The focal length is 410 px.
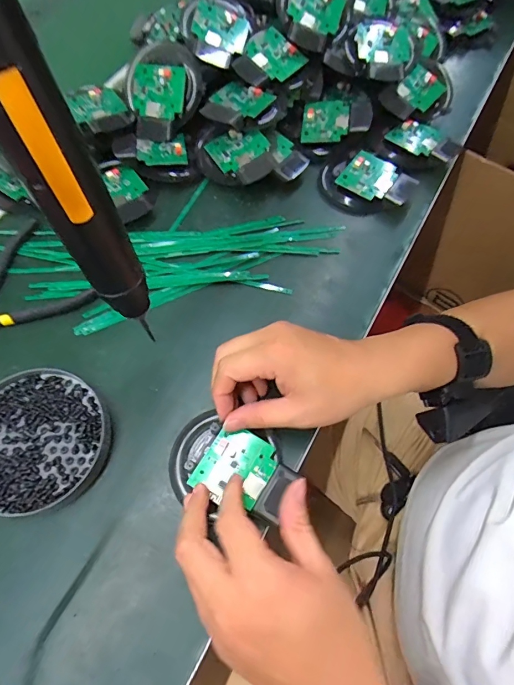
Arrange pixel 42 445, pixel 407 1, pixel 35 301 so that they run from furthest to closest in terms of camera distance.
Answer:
pixel 407 1
pixel 35 301
pixel 42 445

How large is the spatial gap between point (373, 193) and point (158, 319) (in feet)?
0.868

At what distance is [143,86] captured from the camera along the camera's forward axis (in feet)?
1.521

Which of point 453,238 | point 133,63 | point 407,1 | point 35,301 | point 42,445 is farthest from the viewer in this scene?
point 453,238

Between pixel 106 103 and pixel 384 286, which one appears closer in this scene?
pixel 384 286

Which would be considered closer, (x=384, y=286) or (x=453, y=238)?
(x=384, y=286)

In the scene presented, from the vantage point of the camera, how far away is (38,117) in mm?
151

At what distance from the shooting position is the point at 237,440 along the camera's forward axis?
0.333m

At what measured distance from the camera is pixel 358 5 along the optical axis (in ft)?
1.698

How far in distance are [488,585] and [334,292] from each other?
26.9 centimetres

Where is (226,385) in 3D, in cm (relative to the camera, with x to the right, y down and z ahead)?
(-2.3, 3.3, 31.4)

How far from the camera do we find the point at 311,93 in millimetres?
491

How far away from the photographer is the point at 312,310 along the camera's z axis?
40.4cm

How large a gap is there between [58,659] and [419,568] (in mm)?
292

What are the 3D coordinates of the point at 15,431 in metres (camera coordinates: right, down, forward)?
(-0.197, 0.072, 0.336)

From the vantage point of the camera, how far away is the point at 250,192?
0.452 meters

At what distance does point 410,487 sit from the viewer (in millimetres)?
477

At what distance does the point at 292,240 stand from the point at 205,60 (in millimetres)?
226

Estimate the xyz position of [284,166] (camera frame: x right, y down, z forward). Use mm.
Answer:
(29, -189, 444)

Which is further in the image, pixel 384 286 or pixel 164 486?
pixel 384 286

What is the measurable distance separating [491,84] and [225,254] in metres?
0.440

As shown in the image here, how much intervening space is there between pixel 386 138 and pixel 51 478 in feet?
1.598

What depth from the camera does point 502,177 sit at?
547mm
